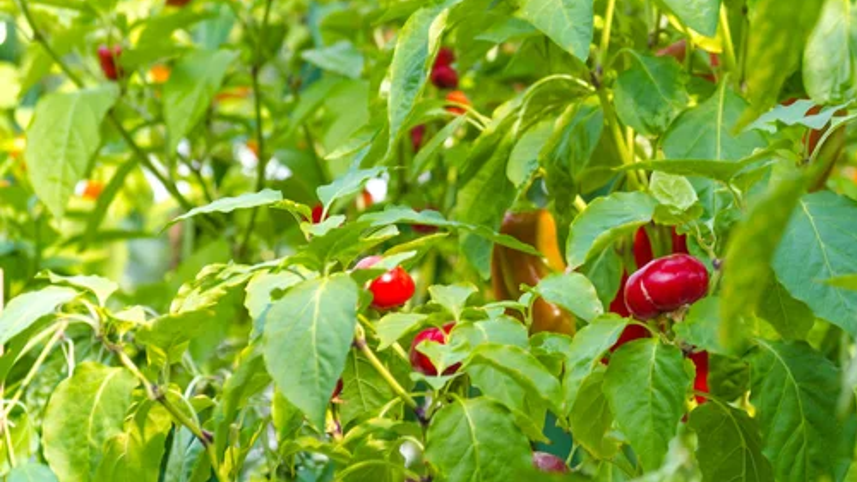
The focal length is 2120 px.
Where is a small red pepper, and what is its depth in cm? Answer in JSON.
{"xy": [665, 285], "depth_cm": 132.7}
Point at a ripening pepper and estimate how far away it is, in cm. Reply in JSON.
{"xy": [530, 266], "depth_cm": 160.9}
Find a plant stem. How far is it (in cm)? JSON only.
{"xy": [175, 417], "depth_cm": 141.6}
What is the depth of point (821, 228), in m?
1.29
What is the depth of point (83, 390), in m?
1.38
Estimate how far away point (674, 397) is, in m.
1.27
